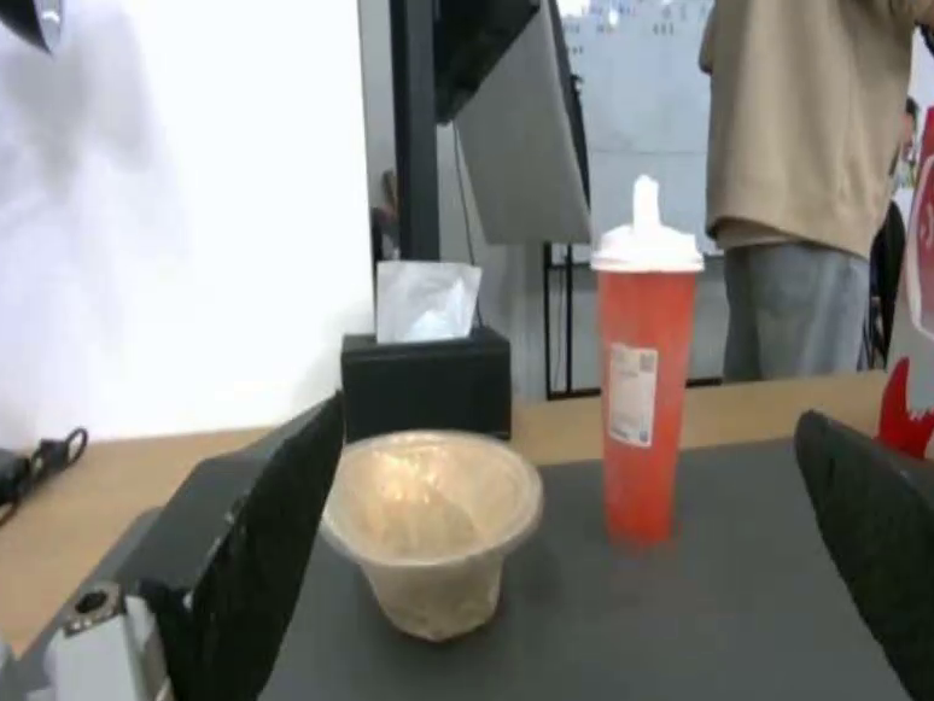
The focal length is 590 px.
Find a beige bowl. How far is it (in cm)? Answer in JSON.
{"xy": [428, 509], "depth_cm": 47.0}
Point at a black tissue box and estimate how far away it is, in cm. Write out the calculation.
Position in the image: (421, 385)
Edges: (343, 384), (511, 383)
Apparent span = √((511 − 343)² + (384 − 383)²) = 168 px
Real span ≈ 19.5 cm
Distance = focal length × real span ÷ apparent span = 590 × 19.5 ÷ 168 = 68.5 cm
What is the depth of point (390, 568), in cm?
31.3
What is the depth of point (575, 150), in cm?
180.6
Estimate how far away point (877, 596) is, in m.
0.099
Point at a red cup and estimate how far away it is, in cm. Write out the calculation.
Position in the image: (646, 262)
Edges: (601, 356), (687, 366)
Apparent span = √((687 − 601)² + (366 − 356)²) = 87 px
Real span ≈ 6.6 cm
Distance = focal length × real span ÷ apparent span = 590 × 6.6 ÷ 87 = 44.8 cm
